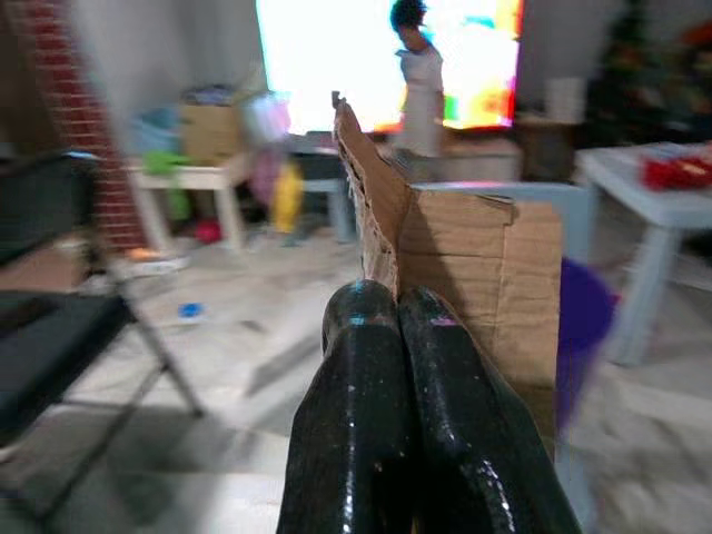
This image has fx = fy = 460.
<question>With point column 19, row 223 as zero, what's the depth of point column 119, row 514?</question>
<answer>0.128m.</answer>
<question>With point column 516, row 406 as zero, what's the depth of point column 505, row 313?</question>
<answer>0.072m.</answer>
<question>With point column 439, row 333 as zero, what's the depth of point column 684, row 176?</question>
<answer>0.967m.</answer>
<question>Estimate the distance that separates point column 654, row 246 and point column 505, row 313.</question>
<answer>1.109m.</answer>
